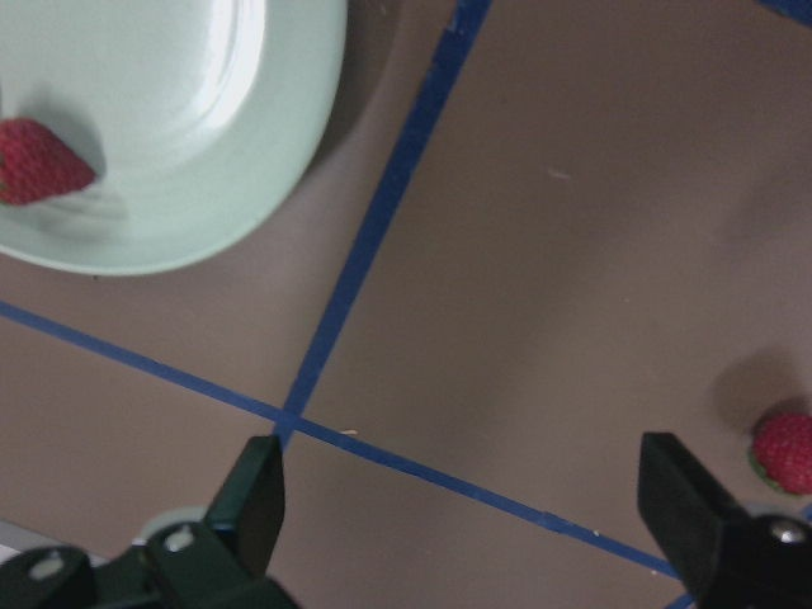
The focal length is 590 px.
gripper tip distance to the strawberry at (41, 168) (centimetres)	16.6
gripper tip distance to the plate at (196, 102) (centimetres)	13.9
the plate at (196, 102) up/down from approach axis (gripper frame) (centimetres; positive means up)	9.5
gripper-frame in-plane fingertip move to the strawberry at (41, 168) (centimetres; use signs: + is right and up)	-13.9, 7.4
